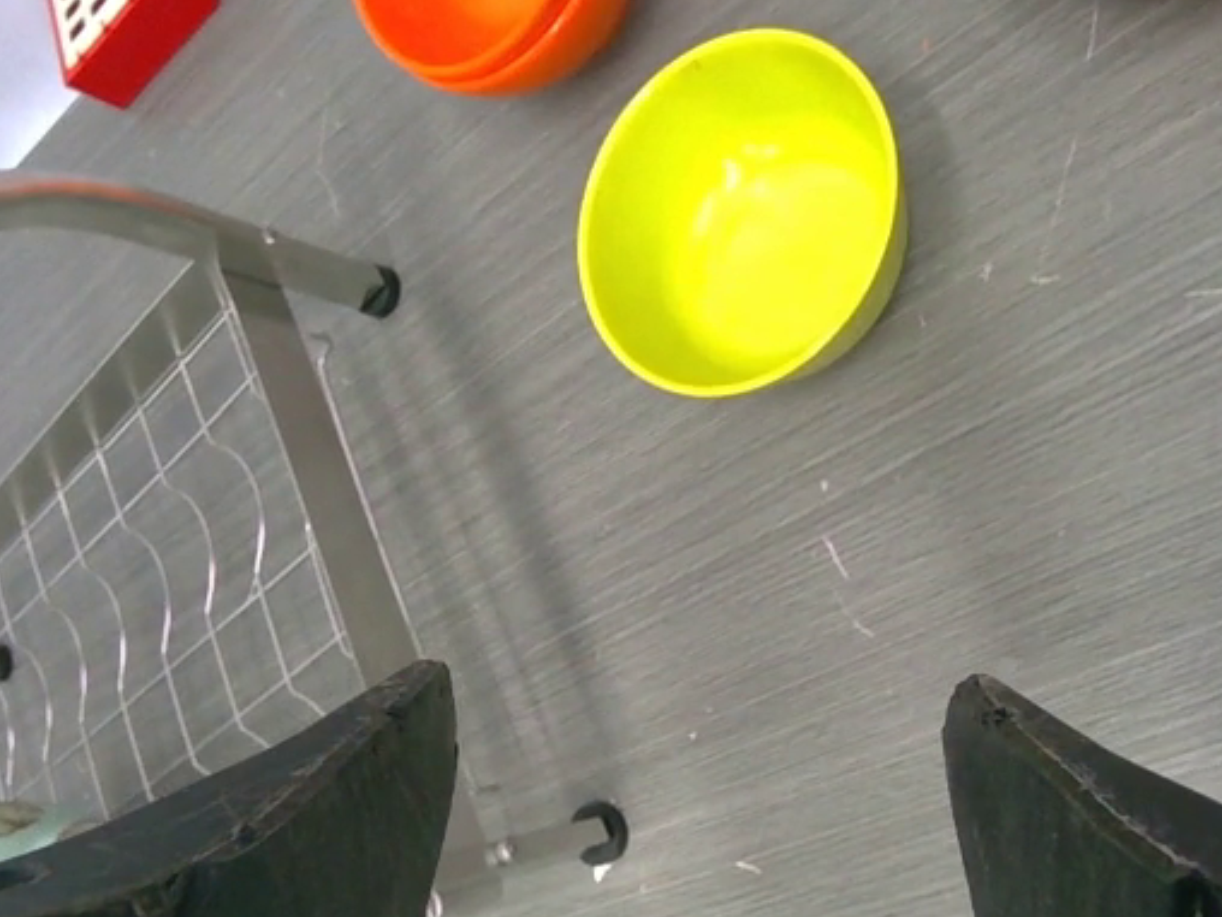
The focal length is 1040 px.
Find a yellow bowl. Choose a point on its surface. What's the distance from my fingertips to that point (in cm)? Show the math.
Where the fingertips would meet: pixel (697, 693), depth: about 14.9 cm
Yellow bowl: pixel (742, 239), depth: about 36.2 cm
Ahead = object depth - fingertip depth = 36.2 - 14.9 = 21.3 cm
Right of the fingertips: about 1.1 cm
Down from the fingertips: about -13.2 cm
Total distance = sqrt(ahead^2 + right^2 + down^2) = sqrt(21.3^2 + 1.1^2 + (-13.2)^2) = 25.1 cm
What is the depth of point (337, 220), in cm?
48.5
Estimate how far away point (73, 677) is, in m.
0.590
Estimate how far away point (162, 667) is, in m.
0.547
